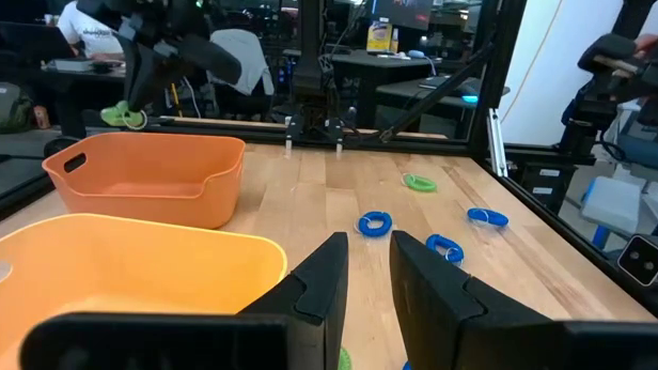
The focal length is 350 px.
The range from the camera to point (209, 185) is 39.0 centimeters.
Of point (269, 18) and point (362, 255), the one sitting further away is point (269, 18).
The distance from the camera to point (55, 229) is 27.8 centimeters.
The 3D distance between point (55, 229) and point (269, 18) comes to 259.9 centimeters.
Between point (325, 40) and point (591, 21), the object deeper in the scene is point (591, 21).
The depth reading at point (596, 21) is 261.2 centimeters.
